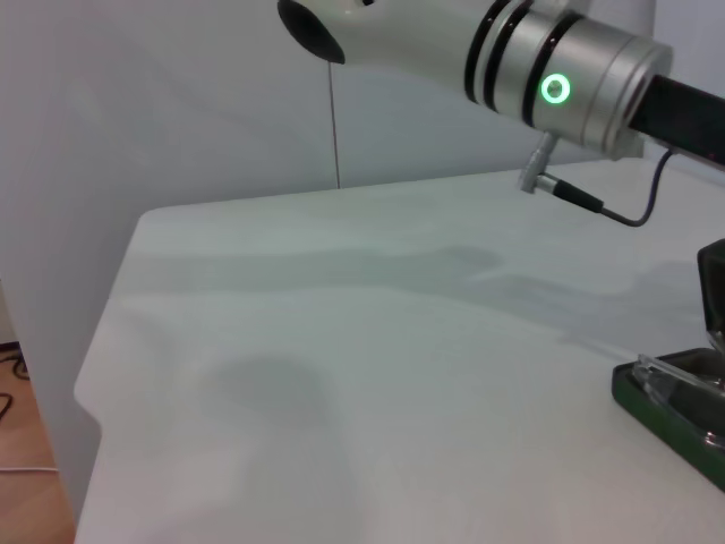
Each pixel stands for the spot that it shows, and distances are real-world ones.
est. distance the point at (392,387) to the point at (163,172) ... 48.2 cm
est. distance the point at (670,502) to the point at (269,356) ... 24.9 cm
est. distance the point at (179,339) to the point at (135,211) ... 36.8 cm
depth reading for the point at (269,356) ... 45.2 cm
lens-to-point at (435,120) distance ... 82.4 cm
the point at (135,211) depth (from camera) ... 79.6 cm
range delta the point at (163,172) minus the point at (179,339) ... 30.7 cm
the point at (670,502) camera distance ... 31.8 cm
